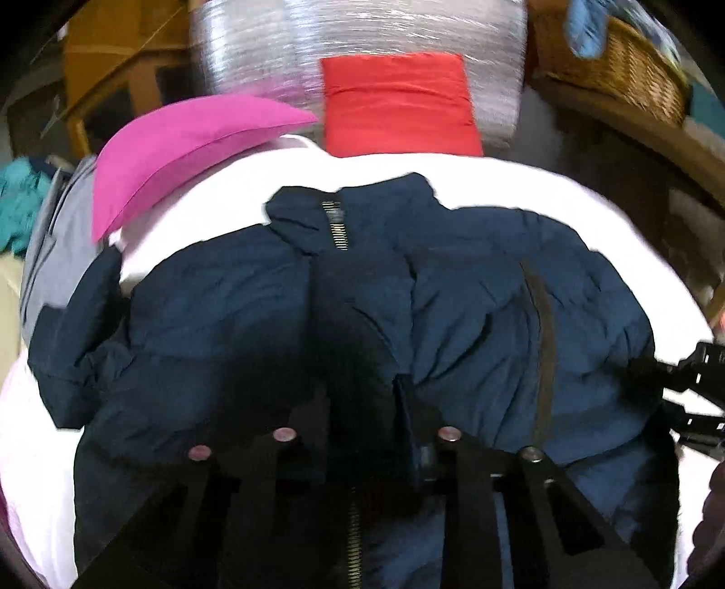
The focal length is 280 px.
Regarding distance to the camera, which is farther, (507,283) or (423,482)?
(507,283)

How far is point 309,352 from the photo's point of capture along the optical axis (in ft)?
0.586

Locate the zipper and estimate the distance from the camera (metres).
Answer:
[335,227], 0.230 metres

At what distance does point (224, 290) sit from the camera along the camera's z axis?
219 millimetres

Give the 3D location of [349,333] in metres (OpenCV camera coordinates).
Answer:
(-0.007, 0.012, 0.152)

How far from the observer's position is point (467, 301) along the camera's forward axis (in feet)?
0.553

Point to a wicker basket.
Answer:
(634,67)

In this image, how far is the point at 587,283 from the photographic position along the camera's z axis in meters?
0.170

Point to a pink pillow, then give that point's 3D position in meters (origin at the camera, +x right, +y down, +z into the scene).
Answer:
[181,149], at (-0.255, -0.227, 0.282)

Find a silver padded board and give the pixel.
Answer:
(272, 58)

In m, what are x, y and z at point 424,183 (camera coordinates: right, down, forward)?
(0.065, -0.134, 0.266)

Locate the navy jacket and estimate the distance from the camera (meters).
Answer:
(476, 317), 0.163 meters

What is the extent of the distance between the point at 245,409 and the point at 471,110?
79.7 centimetres

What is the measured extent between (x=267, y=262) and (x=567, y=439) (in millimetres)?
262

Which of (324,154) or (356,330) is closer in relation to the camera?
(356,330)

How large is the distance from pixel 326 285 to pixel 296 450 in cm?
12.4

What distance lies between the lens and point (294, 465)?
6.7cm

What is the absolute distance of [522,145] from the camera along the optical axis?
70.7cm

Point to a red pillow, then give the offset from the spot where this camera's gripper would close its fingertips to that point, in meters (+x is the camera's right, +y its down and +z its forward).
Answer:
(398, 104), offset (0.089, -0.530, 0.401)

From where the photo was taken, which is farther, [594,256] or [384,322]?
[594,256]

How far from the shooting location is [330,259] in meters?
0.205

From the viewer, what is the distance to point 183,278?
0.748 ft

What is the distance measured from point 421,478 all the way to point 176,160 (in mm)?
441
